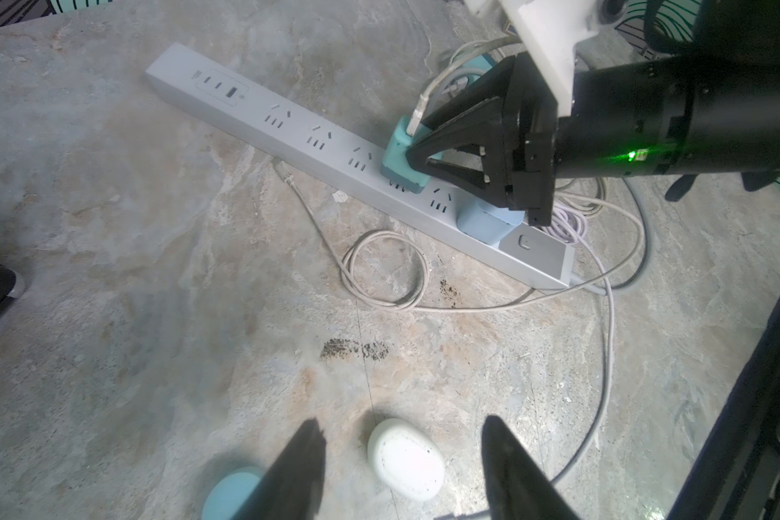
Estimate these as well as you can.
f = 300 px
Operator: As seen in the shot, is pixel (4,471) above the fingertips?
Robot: No
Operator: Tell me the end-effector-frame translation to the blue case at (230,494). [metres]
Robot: 0.113 metres to the left, 0.132 metres down and 0.049 metres forward
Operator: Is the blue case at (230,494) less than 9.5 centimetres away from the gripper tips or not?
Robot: No
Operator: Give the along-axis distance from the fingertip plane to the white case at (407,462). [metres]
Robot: 0.068 metres
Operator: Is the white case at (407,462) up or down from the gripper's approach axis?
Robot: Down
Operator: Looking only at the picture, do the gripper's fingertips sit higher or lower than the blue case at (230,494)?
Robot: Higher
